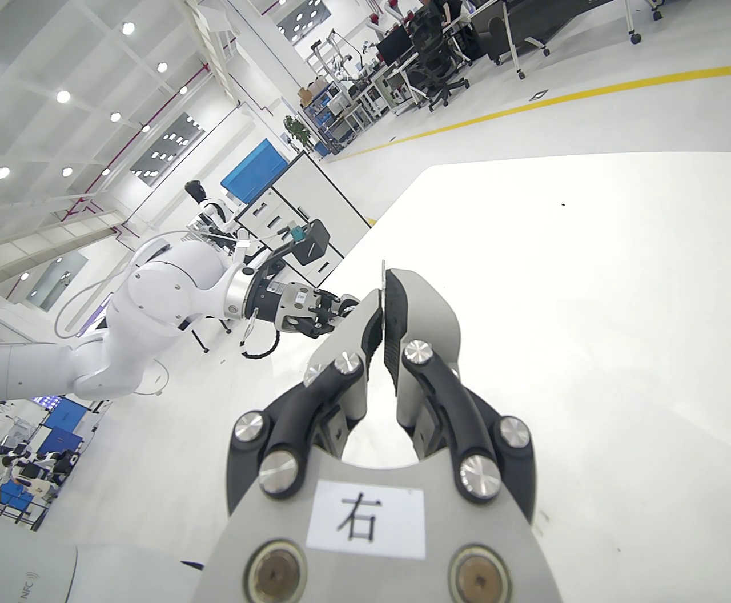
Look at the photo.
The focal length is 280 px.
farther from camera: the spot at 127,111 or the spot at 560,73?

spot at 127,111

How far back from the lens is the spot at 420,44 in meters? Leave out the unit.

3.72

Estimate the distance that separates the spot at 157,179 and the spot at 420,44. (in meters) Leave out the unit.

5.59

